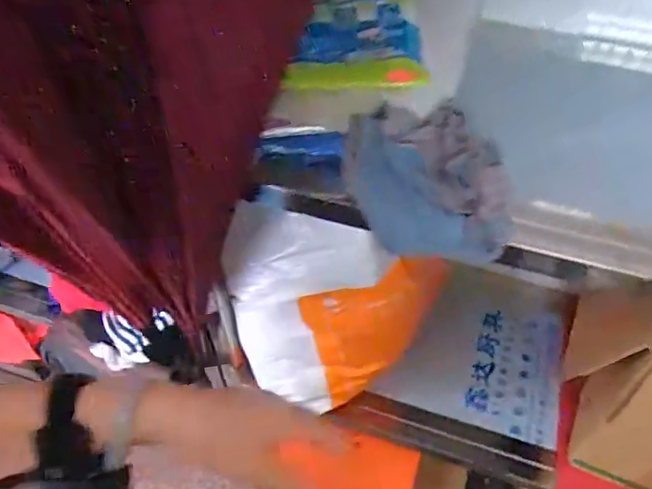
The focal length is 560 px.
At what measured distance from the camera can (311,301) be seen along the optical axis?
689 mm

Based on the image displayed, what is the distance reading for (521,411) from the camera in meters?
0.877

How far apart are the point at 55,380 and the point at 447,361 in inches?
26.91

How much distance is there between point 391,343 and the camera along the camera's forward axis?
0.743 metres

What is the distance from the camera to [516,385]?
35.24 inches

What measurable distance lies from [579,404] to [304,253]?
388 millimetres

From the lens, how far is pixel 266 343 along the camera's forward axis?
735 millimetres

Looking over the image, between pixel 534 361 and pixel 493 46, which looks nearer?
pixel 493 46

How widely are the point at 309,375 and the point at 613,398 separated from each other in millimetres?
381

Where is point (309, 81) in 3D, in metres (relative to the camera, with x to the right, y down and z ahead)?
(-0.015, -0.148, 0.516)

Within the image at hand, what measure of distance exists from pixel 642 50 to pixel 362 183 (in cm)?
38.5

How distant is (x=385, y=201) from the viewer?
500mm

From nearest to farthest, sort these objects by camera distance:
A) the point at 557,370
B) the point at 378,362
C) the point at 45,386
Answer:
the point at 45,386, the point at 378,362, the point at 557,370

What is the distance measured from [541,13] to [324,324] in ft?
1.498

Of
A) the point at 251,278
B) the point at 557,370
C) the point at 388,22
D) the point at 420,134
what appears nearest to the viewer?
the point at 420,134

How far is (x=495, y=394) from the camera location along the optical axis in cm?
89.6

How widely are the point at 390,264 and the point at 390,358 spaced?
0.191m

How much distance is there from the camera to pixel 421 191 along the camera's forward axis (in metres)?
0.487

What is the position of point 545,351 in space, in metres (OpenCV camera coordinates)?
(0.356, 0.173, 0.903)

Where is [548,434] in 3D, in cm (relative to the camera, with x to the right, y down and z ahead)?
(34.1, 29.2, 85.0)

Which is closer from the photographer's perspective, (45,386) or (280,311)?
(45,386)

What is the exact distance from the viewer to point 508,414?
0.877 meters

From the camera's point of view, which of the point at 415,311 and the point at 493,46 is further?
the point at 415,311
